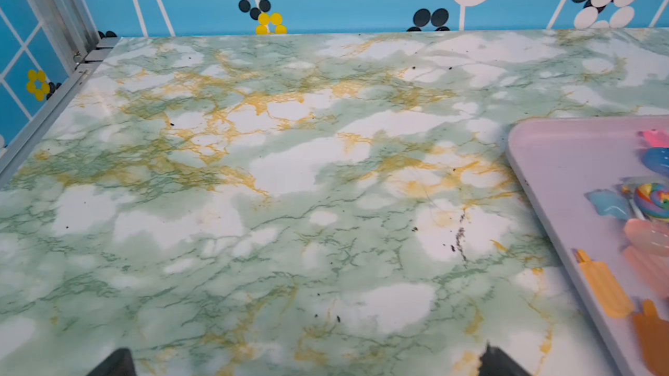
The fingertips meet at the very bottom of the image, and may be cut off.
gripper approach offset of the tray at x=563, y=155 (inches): 7
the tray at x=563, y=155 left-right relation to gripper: right
